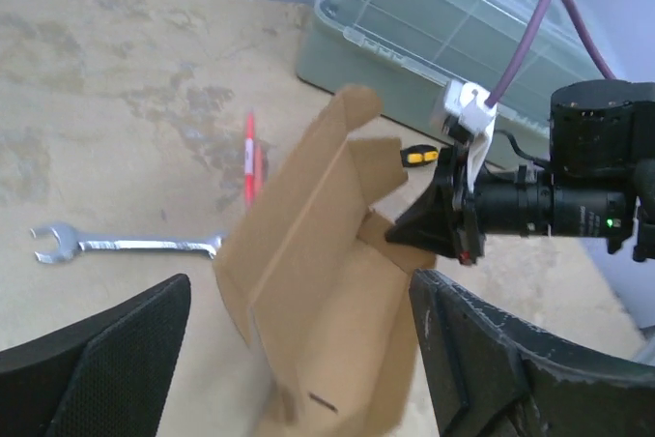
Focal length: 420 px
Splitting the photo into two halves along a vertical line through the gripper, is the wrench near (76,243) found in the right or left part? left
For someone facing the lens head-on, which arm, right or left, could reach the wrench near (76,243) without crossing their body? right
